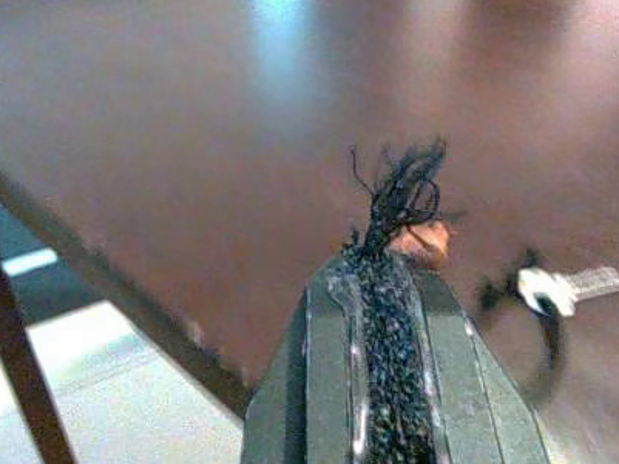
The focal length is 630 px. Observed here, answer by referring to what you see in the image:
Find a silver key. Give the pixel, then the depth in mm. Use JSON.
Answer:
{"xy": [568, 287], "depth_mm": 303}

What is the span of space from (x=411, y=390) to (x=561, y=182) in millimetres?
354

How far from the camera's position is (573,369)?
0.840ft

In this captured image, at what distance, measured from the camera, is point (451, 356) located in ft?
0.261

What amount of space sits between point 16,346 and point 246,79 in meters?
0.515

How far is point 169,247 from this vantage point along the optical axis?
0.323 m

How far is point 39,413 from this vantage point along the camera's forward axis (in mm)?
879

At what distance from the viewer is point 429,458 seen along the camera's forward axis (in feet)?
0.226

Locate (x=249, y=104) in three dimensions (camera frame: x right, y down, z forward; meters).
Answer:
(-0.046, -0.097, 0.470)

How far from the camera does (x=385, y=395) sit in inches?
2.90

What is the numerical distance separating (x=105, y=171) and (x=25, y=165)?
0.175ft

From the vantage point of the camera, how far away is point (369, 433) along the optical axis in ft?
0.229

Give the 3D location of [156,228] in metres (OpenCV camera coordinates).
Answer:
(-0.083, -0.002, 0.338)

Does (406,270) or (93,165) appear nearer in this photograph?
(406,270)

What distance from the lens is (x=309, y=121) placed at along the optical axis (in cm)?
44.7

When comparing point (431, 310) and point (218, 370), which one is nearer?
point (431, 310)

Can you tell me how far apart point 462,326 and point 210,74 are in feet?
1.517

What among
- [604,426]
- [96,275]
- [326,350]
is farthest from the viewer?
[96,275]
